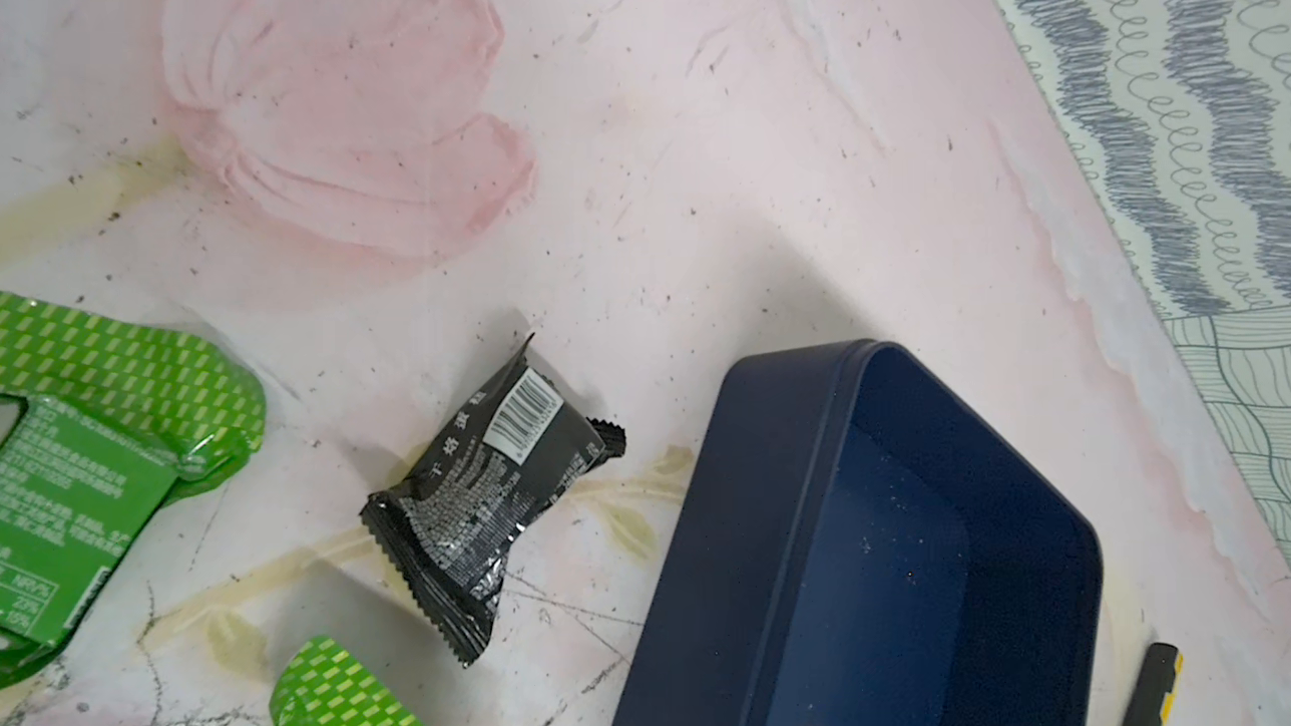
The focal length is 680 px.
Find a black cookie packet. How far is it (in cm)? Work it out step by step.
Position in the image: (514, 444)
Endpoints: (411, 589), (584, 416)
Size in the image = √((584 - 411)² + (589 - 416)²) = 245 px
Physical size ≈ 6.8 cm
Distance from the camera = focal length × physical size / size in the image = 680 × 6.8 / 245 = 18.9 cm
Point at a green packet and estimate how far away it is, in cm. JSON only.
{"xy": [334, 703], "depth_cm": 16.5}
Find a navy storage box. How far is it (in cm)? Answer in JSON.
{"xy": [875, 603], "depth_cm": 30.5}
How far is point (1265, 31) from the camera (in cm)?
37.3
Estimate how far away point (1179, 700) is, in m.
0.471
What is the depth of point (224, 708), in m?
0.173
